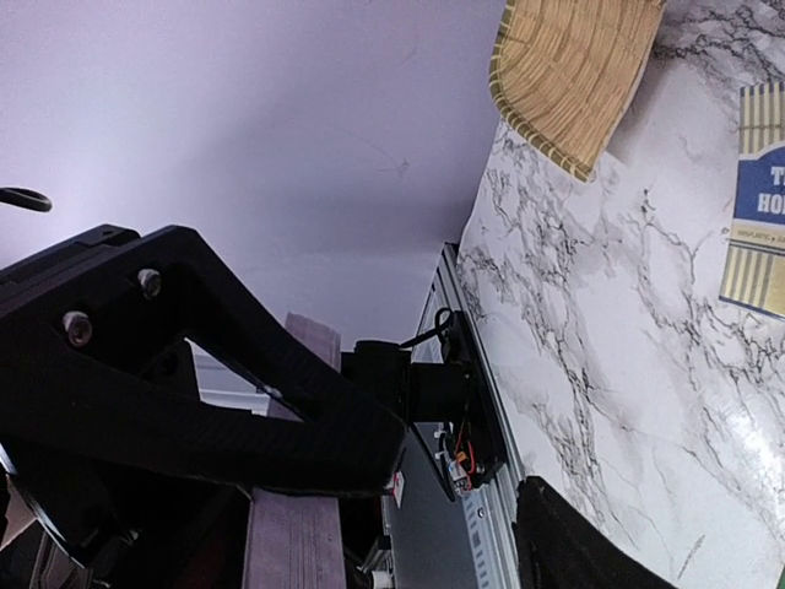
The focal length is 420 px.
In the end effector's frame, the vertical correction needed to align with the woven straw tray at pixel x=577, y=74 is 12 cm up.
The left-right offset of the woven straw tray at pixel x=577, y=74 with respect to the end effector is 14 cm to the right.
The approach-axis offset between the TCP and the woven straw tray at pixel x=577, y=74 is 23 cm.
